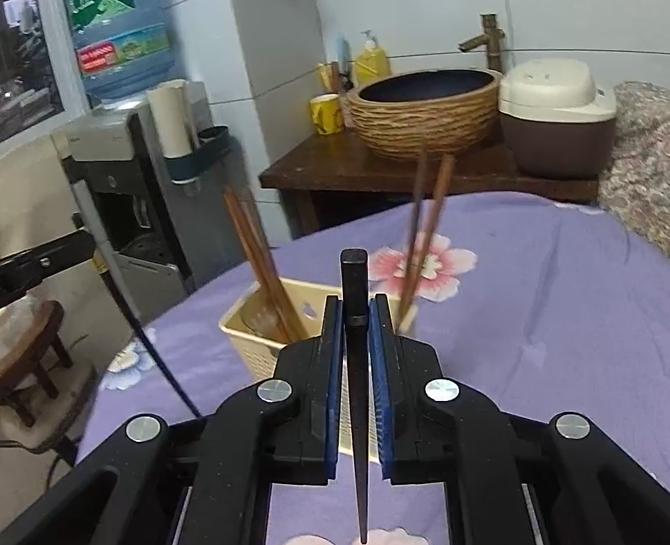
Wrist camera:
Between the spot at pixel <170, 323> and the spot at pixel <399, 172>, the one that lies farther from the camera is the spot at pixel <399, 172>.
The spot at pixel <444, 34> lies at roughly 1039 mm from the camera.
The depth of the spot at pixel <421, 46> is 1093 mm.
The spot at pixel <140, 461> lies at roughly 61 mm from the camera.
